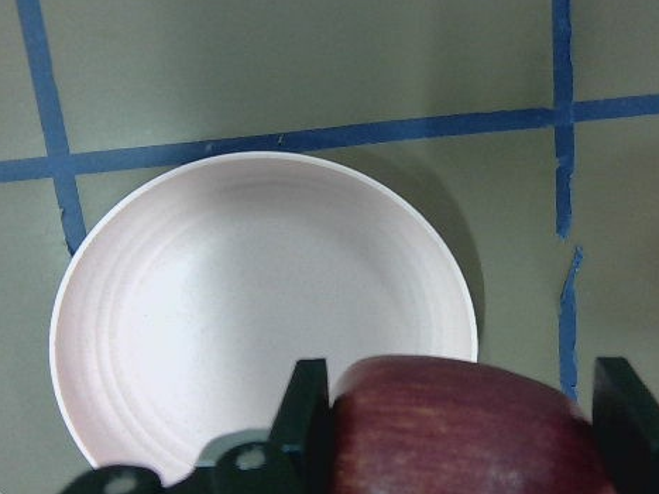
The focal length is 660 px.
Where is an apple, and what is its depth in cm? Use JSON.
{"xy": [469, 469], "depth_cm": 12.5}
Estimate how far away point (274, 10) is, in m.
0.301
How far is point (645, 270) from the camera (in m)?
0.352
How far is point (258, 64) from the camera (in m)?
0.306
